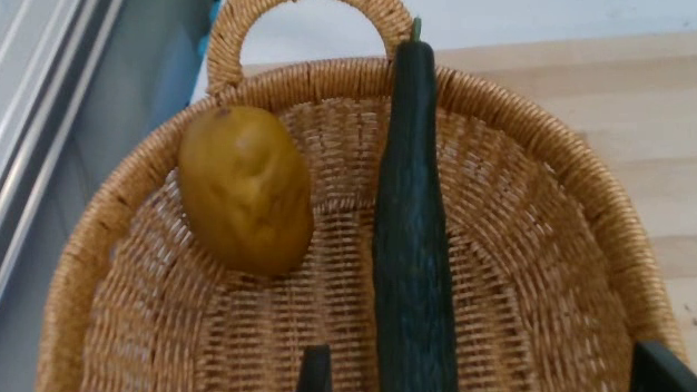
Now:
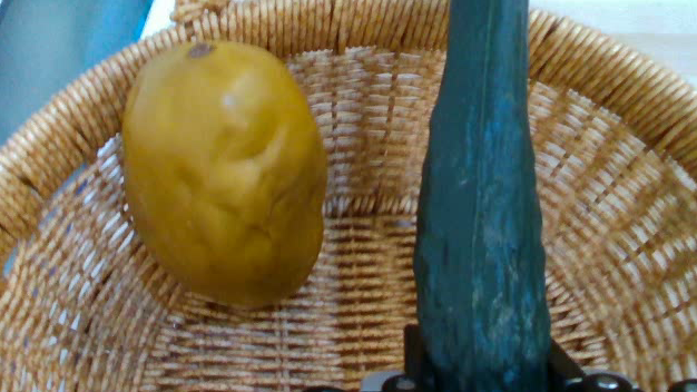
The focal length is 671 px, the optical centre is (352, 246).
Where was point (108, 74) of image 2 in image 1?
[168, 130]
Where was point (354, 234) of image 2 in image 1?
[340, 224]
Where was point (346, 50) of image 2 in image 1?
[323, 101]
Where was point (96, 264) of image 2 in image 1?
[166, 253]
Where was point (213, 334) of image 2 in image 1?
[245, 297]
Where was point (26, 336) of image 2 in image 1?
[124, 299]
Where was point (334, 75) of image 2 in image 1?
[317, 117]
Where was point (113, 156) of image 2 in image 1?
[173, 182]
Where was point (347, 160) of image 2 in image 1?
[334, 174]
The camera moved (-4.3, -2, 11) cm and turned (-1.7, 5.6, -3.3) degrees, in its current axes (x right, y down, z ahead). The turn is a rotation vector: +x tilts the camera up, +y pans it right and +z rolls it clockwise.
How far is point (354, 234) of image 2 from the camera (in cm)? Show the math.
Same point in image 1: (340, 224)
Lens distortion: small
With the camera's turn undone = (340, 224) rotated by (1.7, -5.6, 3.3) degrees = (276, 201)
Shift in x = 276 - 354 = -78 px
Pixels from centre = 276 - 352 = -76 px
Depth = (focal length · move right - pixels from centre · move ahead) / shift = (671 · (-4.3) - (-76) · 11) / (-78) = (-2885.3 - (-836)) / (-78) = -2049.3 / (-78) = 26.3 cm
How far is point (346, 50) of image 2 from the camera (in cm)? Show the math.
Same point in image 1: (323, 101)
Lens distortion: small
With the camera's turn undone = (323, 101) rotated by (1.7, -5.6, 3.3) degrees = (266, 75)
Shift in x = 266 - 346 = -80 px
Pixels from centre = 266 - 352 = -86 px
Depth = (focal length · move right - pixels from centre · move ahead) / shift = (671 · (-4.3) - (-86) · 11) / (-80) = (-2885.3 - (-946)) / (-80) = -1939.3 / (-80) = 24.2 cm
